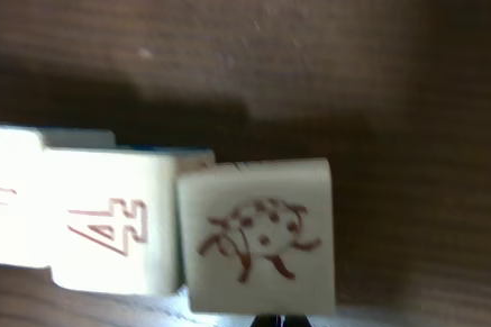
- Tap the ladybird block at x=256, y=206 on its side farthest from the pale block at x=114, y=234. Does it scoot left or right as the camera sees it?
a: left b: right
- a: left
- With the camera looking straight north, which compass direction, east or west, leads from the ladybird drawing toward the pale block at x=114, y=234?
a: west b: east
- a: west
